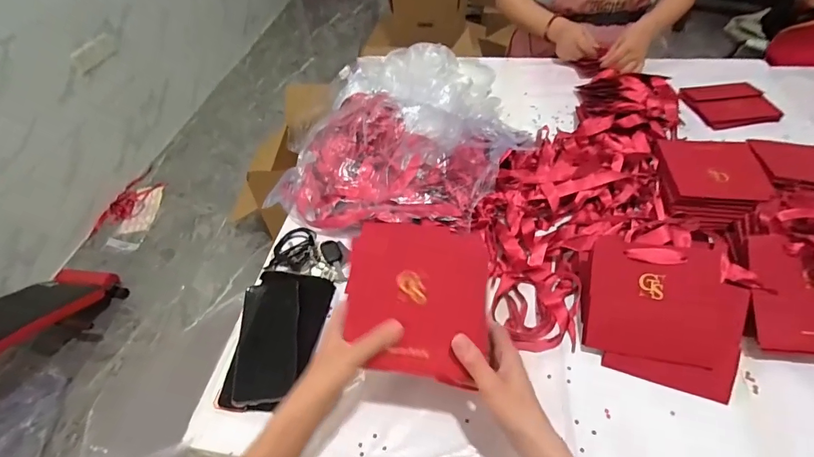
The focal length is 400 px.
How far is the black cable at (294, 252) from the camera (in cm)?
67.8
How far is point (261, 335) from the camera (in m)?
0.541
